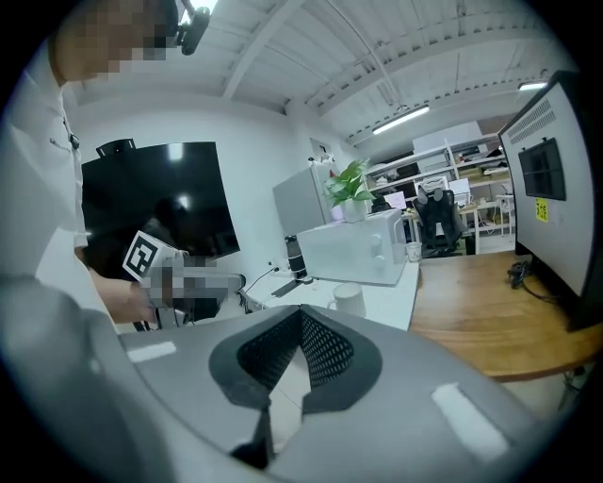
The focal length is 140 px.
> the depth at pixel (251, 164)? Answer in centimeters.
From where the picture was taken, pixel (251, 164) is about 127.4cm away.
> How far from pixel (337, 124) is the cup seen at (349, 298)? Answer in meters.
Pixel (337, 124) lies at a distance from the cup seen at (349, 298) of about 3.299m.
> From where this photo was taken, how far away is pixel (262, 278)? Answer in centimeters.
From the viewpoint of this photo, pixel (262, 278) is 96.4cm away.
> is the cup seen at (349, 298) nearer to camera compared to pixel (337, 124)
yes
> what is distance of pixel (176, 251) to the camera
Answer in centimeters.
From the viewpoint of this photo, pixel (176, 251) is 20.1cm away.
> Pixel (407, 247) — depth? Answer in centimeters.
Along the camera's viewing axis, pixel (407, 247) is 56.2cm out.
